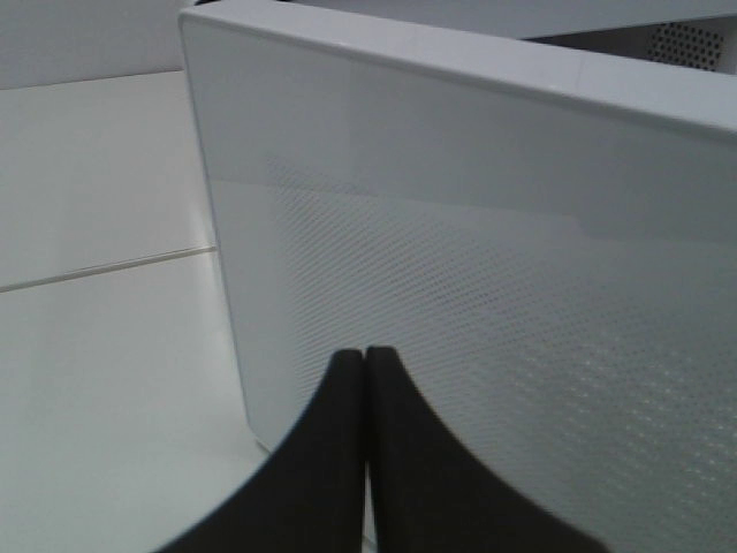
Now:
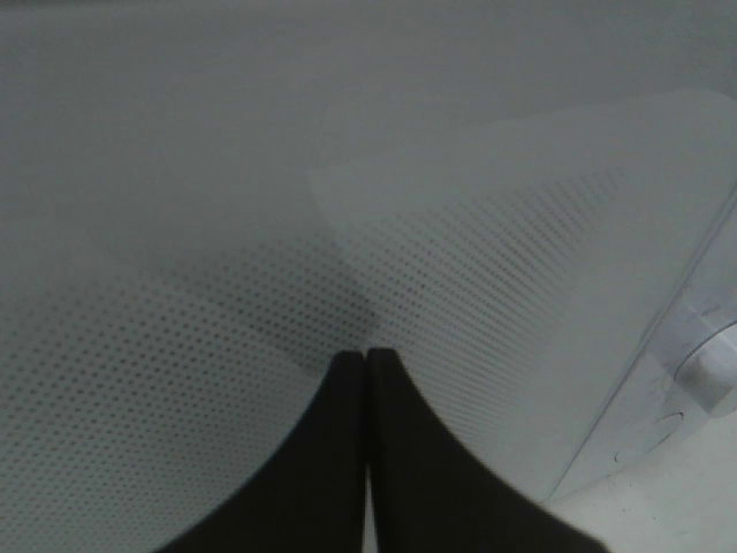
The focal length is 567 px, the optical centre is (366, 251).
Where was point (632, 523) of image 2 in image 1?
out of view
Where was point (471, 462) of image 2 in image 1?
on the gripper
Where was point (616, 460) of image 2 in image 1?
out of view
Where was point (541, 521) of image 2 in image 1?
on the gripper
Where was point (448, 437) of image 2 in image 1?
on the gripper
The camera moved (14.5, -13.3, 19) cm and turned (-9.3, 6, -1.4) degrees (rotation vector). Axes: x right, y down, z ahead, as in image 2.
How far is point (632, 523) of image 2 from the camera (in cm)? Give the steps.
Match in image 1: out of view, so can't triangulate
Depth ≈ 27.8 cm
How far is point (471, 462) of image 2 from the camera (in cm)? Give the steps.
Match in image 1: it moves with the camera, so can't triangulate
Depth ≈ 7.7 cm
